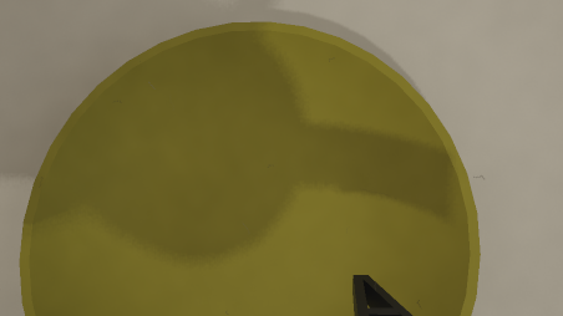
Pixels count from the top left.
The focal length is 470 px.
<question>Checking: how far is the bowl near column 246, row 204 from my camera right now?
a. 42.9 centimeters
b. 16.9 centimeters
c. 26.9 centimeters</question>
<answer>b</answer>
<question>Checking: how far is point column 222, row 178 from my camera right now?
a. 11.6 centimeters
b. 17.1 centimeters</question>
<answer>b</answer>
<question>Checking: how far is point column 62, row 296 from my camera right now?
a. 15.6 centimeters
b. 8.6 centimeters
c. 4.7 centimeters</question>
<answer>a</answer>
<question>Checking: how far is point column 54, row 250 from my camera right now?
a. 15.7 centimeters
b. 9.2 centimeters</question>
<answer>a</answer>
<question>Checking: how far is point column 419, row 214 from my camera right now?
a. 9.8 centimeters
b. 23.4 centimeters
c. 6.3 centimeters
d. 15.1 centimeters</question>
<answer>d</answer>
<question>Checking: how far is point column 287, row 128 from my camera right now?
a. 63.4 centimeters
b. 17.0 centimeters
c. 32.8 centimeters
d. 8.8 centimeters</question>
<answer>b</answer>
